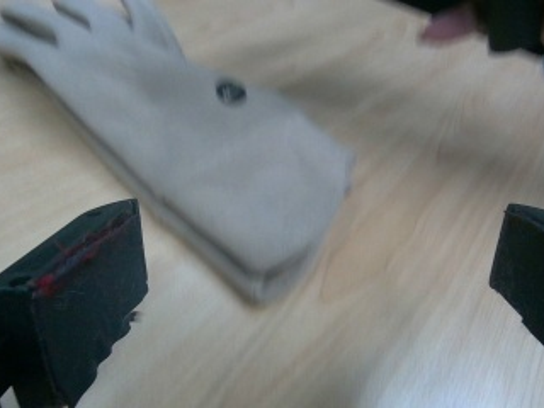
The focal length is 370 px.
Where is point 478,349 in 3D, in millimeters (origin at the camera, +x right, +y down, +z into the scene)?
(81, 57, 140)

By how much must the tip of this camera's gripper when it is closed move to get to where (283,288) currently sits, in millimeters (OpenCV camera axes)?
(-9, 27, 37)

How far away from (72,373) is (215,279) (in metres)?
0.087

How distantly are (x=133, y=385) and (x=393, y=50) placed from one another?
324 millimetres

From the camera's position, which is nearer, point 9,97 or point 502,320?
point 502,320

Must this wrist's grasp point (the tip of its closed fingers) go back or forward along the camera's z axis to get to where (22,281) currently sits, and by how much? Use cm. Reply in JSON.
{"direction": "back", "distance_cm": 5.6}

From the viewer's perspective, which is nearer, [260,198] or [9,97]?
[260,198]

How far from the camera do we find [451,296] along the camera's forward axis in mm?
156

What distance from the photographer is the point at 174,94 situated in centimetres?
19.3

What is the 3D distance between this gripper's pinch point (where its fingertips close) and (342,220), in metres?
0.069

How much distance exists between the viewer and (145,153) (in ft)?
0.580

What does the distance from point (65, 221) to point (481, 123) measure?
0.878 feet

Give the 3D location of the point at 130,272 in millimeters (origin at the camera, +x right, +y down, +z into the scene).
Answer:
(-31, 15, 81)

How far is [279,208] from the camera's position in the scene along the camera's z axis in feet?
0.543

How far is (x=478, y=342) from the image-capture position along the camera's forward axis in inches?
5.60

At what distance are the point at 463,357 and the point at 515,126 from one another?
0.654 ft

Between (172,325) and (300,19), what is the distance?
312 millimetres

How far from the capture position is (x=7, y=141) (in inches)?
7.51

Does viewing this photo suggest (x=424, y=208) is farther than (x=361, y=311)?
Yes

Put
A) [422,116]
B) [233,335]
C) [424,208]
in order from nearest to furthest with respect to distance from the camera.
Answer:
[233,335]
[424,208]
[422,116]

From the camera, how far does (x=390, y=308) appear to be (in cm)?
14.9

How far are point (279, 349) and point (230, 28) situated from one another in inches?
10.91

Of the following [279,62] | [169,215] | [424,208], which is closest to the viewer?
[169,215]

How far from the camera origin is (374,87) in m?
0.276

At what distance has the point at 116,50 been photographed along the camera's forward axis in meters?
0.206

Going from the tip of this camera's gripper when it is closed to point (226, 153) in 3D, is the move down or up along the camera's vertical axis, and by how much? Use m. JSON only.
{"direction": "up", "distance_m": 0.031}

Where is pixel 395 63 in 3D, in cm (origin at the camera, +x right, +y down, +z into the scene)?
(10.5, -11.9, 30.9)
